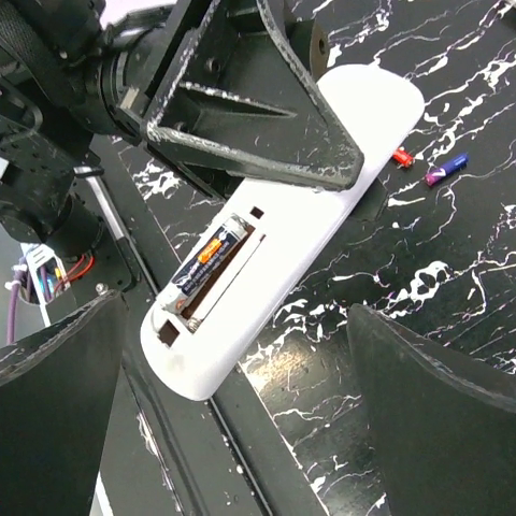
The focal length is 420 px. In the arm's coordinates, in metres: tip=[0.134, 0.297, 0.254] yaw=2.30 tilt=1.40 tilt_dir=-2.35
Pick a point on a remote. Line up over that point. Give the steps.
Remote: pixel (310, 225)
Spot straight below the gripper: (234, 318)
Gap right in the picture: about 0.031 m
Gap up in the picture: about 0.027 m
Picture right, in the arm's axes = (cos(yaw), sin(yaw)) = (cos(2.30), sin(2.30)) = (-0.666, 0.746)
Picture up, in the arm's axes = (-sin(yaw), cos(yaw)) = (-0.746, -0.666)
Move = gap right * picture right + gap up * picture up = 0.031 * (-0.666, 0.746) + 0.027 * (-0.746, -0.666) = (-0.041, 0.005) m
New position = tip + move = (0.134, 0.297) + (-0.041, 0.005) = (0.093, 0.302) m
Length of the move = sqrt((-0.041)^2 + 0.005^2) = 0.041 m
Already lined up (within 0.02 m)? 0.041 >= 0.02, so no
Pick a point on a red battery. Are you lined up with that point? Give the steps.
Red battery: pixel (404, 158)
Spot straight below the gripper: (234, 318)
Gap right in the picture: about 0.101 m
Gap up in the picture: about 0.241 m
Picture right, in the arm's axes = (cos(yaw), sin(yaw)) = (cos(2.30), sin(2.30)) = (-0.666, 0.746)
Picture up, in the arm's axes = (-sin(yaw), cos(yaw)) = (-0.746, -0.666)
Move = gap right * picture right + gap up * picture up = 0.101 * (-0.666, 0.746) + 0.241 * (-0.746, -0.666) = (-0.247, -0.085) m
New position = tip + move = (0.134, 0.297) + (-0.247, -0.085) = (-0.113, 0.212) m
Length of the move = sqrt((-0.247)^2 + (-0.085)^2) = 0.261 m
Lined up (within 0.02 m)? 0.261 >= 0.02, so no
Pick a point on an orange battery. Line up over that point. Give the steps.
Orange battery: pixel (210, 252)
Spot straight below the gripper: (234, 318)
Gap right in the picture: about -0.007 m
Gap up in the picture: about 0.025 m
Picture right, in the arm's axes = (cos(yaw), sin(yaw)) = (cos(2.30), sin(2.30)) = (-0.666, 0.746)
Picture up, in the arm's axes = (-sin(yaw), cos(yaw)) = (-0.746, -0.666)
Move = gap right * picture right + gap up * picture up = -0.007 * (-0.666, 0.746) + 0.025 * (-0.746, -0.666) = (-0.014, -0.022) m
New position = tip + move = (0.134, 0.297) + (-0.014, -0.022) = (0.120, 0.275) m
Length of the move = sqrt((-0.014)^2 + (-0.022)^2) = 0.026 m
Already lined up (within 0.02 m)? 0.026 >= 0.02, so no
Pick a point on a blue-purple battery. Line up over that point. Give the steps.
Blue-purple battery: pixel (447, 169)
Spot straight below the gripper: (234, 318)
Gap right in the picture: about 0.136 m
Gap up in the picture: about 0.219 m
Picture right, in the arm's axes = (cos(yaw), sin(yaw)) = (cos(2.30), sin(2.30)) = (-0.666, 0.746)
Picture up, in the arm's axes = (-sin(yaw), cos(yaw)) = (-0.746, -0.666)
Move = gap right * picture right + gap up * picture up = 0.136 * (-0.666, 0.746) + 0.219 * (-0.746, -0.666) = (-0.254, -0.044) m
New position = tip + move = (0.134, 0.297) + (-0.254, -0.044) = (-0.120, 0.253) m
Length of the move = sqrt((-0.254)^2 + (-0.044)^2) = 0.258 m
Already lined up (within 0.02 m)? 0.258 >= 0.02, so no
